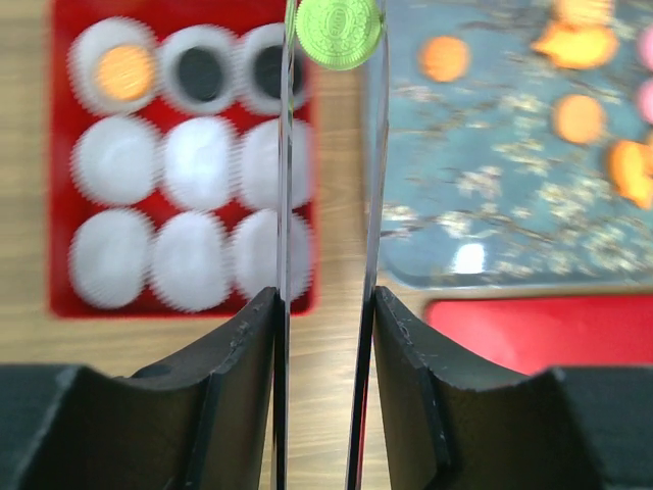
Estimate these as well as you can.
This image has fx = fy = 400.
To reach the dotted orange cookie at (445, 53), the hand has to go right.
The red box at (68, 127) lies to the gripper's left.
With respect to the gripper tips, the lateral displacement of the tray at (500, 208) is sixteen centimetres to the right.
